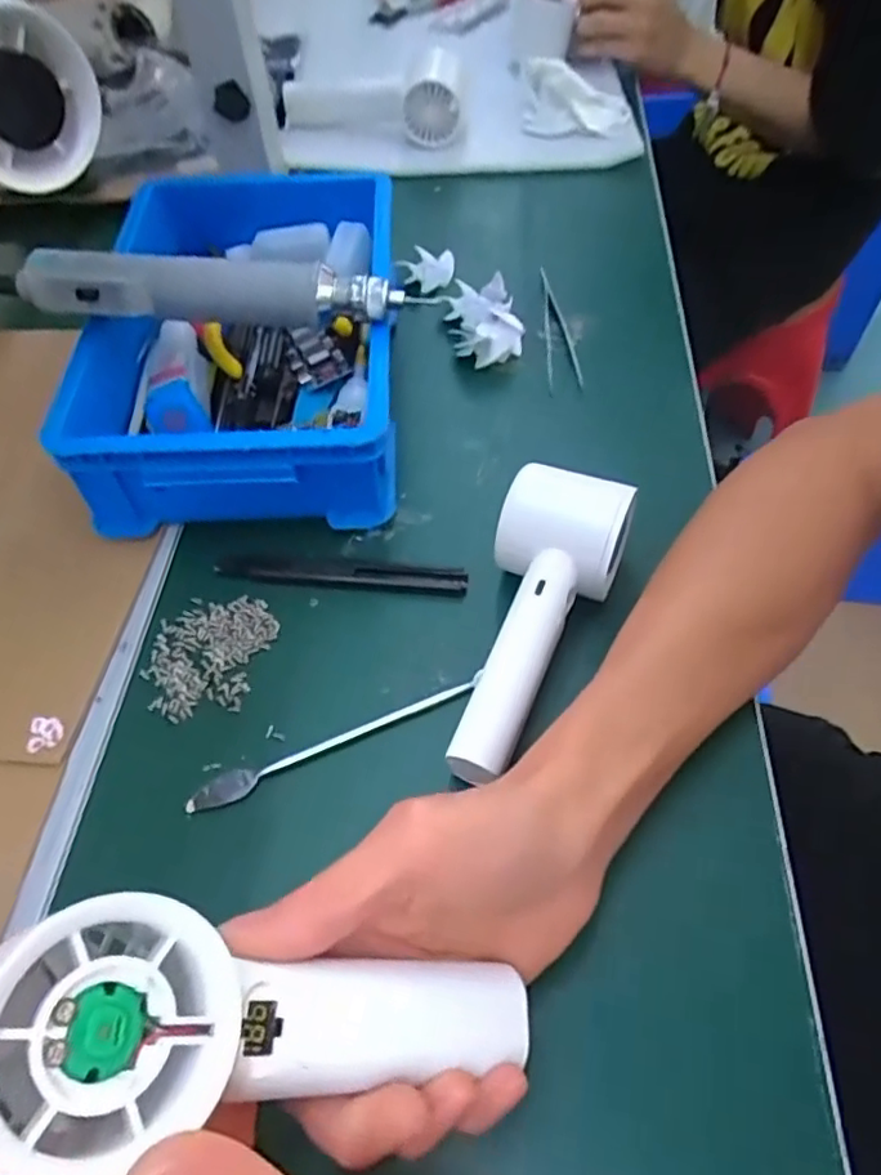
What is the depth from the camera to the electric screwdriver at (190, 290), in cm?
38.8
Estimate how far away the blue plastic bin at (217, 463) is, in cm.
45.4
